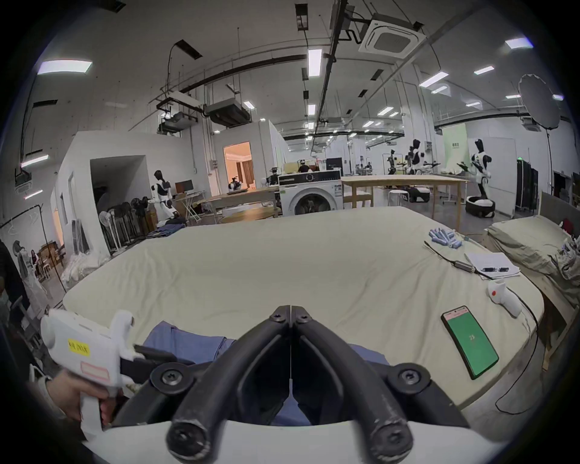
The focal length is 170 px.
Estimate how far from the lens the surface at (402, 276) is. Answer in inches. 15.0 inches.
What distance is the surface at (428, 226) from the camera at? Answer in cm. 66.9 centimetres.
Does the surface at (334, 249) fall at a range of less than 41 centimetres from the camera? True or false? False.
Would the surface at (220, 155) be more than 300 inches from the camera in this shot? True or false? False.
